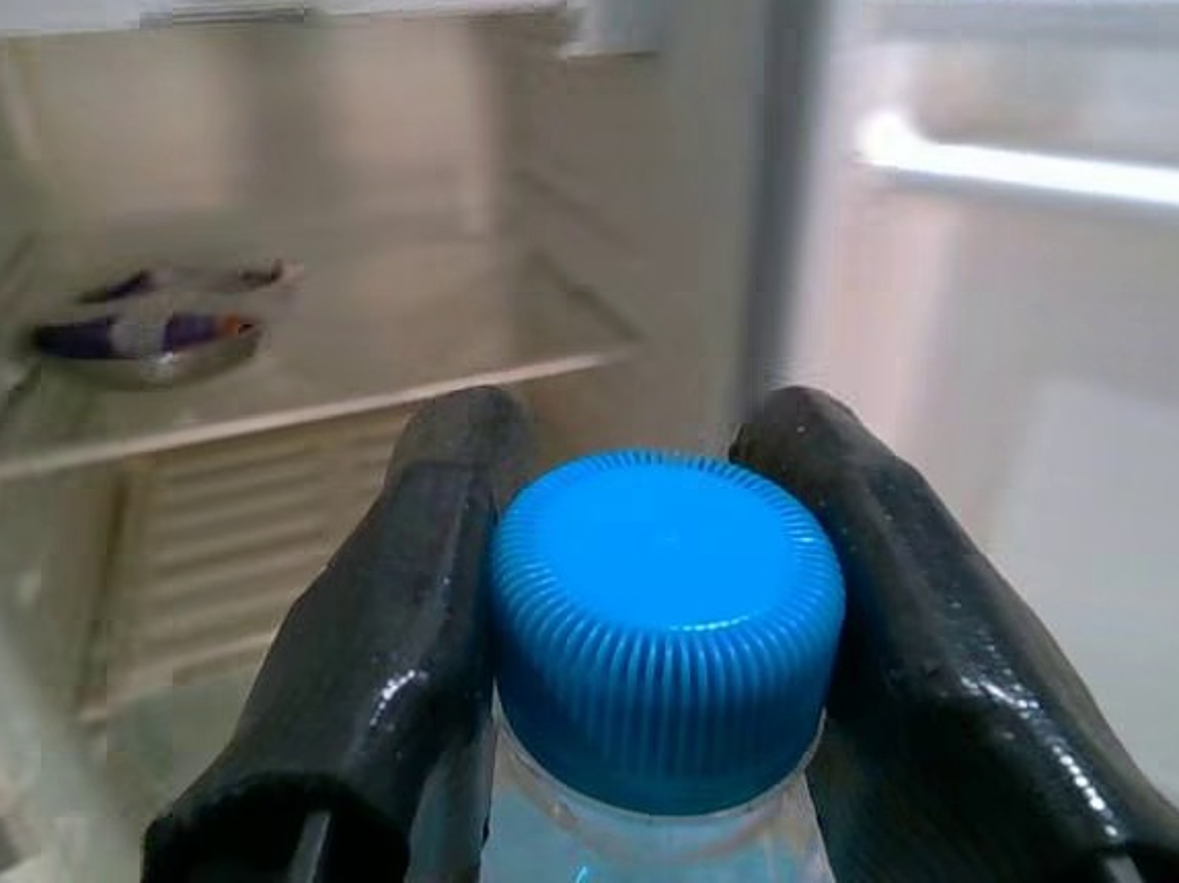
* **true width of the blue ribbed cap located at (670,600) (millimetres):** 27
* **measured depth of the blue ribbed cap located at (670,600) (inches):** 2.5
